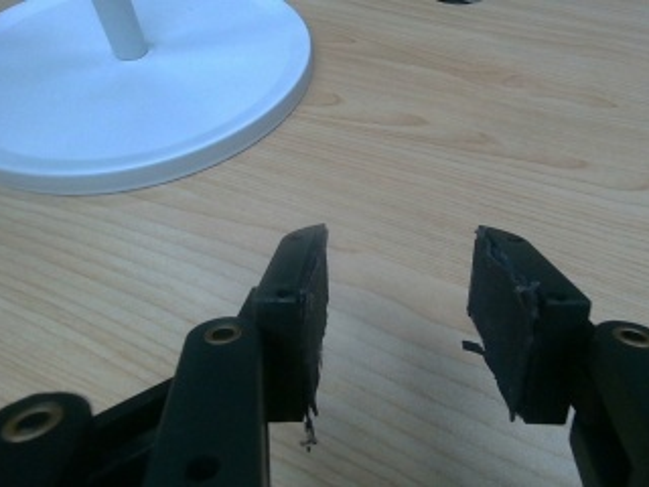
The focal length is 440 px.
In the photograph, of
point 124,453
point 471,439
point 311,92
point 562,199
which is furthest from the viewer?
point 311,92

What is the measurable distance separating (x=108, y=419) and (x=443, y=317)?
0.126 m

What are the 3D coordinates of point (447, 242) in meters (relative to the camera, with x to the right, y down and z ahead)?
(0.053, 0.000, 0.187)

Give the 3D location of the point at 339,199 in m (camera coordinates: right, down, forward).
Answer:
(0.007, -0.020, 0.204)

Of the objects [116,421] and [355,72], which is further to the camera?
[355,72]

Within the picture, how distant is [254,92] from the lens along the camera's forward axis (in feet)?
0.782

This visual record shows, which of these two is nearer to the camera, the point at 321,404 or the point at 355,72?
the point at 321,404

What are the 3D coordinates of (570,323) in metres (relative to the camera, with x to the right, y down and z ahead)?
(0.041, 0.013, 0.070)

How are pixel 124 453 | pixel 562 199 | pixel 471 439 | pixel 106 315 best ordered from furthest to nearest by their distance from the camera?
pixel 562 199 > pixel 106 315 > pixel 471 439 > pixel 124 453

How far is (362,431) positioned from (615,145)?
0.195 m

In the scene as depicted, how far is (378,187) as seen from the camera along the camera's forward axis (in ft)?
0.681

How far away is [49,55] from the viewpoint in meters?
0.270

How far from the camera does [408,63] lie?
270 mm

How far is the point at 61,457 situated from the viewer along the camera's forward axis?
53 millimetres

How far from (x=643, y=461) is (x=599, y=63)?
290 millimetres

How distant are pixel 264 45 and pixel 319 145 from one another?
8.6 cm

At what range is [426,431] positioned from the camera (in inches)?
5.59

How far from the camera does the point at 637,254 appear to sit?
0.179 metres

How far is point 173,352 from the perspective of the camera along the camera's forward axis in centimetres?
16.3

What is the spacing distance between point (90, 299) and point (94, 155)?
0.075 m

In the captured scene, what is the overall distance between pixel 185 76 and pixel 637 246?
243 mm

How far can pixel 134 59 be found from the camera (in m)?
0.263
